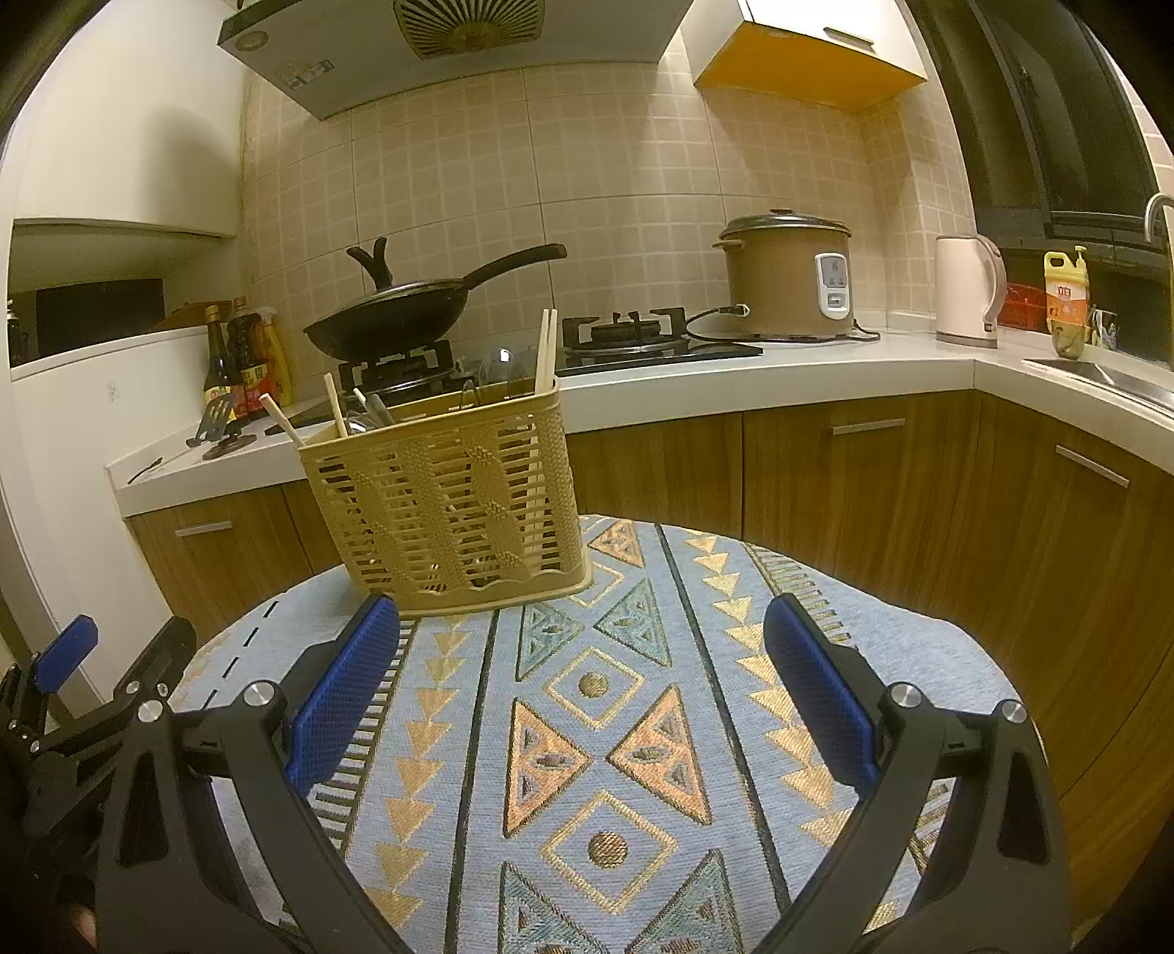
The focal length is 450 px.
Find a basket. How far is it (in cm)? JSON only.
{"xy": [450, 508], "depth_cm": 28.6}
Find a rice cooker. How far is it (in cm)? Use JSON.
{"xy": [789, 269], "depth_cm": 69.0}
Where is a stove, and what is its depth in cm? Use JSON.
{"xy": [593, 343], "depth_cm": 76.9}
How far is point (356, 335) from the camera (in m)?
0.639
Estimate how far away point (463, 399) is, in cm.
32.9
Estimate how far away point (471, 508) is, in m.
0.287
